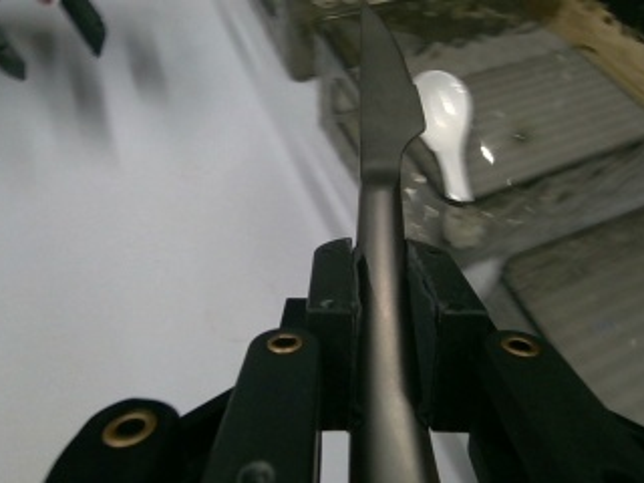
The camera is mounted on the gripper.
- Is the distance from the camera to the surface at <41, 310> smaller than the distance from the camera to the surface at <417, 264>?
- no
- I want to know how far the surface at <23, 385> is from the camera.
- 220 mm
- Please report the distance between the lens and the surface at <55, 218>.
- 275 mm
- ok so the surface at <316, 242> and the surface at <174, 49>, which one is further away from the camera in this shot
- the surface at <174, 49>
- Between the surface at <23, 385> and the surface at <55, 218>, how far is it?
- 103 mm
- I need the actual distance from the surface at <174, 49> to the surface at <417, 264>, not the on-screen one.
- 349 mm
- how far apart the surface at <316, 242> and the surface at <41, 310>
- 156 mm
- What's the distance from my viewpoint to the surface at <89, 79>?
- 345 mm
